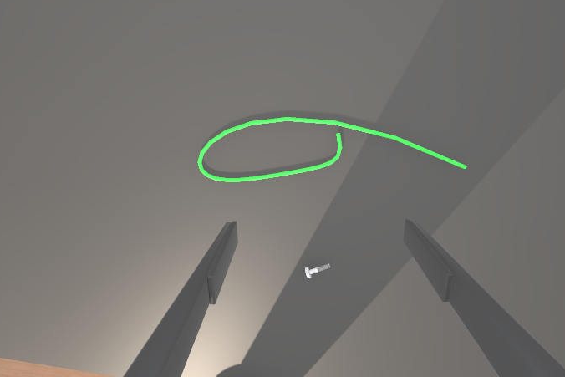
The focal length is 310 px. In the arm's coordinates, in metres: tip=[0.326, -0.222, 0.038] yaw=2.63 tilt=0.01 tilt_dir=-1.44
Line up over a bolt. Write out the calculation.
Bolt: pixel (315, 270)
Going straight down, the gripper lands at: (311, 162)
Error right in the picture ≈ 0.004 m
Error up in the picture ≈ -0.100 m
Picture right, in the arm's axes = (cos(yaw), sin(yaw)) = (cos(2.63), sin(2.63)) = (-0.872, 0.490)
Picture up, in the arm's axes = (-sin(yaw), cos(yaw)) = (-0.490, -0.872)
Move = error right * picture right + error up * picture up = 0.004 * (-0.872, 0.490) + (-0.100) * (-0.490, -0.872) = (0.046, 0.089) m
New position = tip + move = (0.326, -0.222) + (0.046, 0.089) = (0.372, -0.133) m
Length of the move = sqrt(0.046^2 + 0.089^2) = 0.100 m
Lined up already (within 0.02 m)? 0.100 >= 0.02, so no
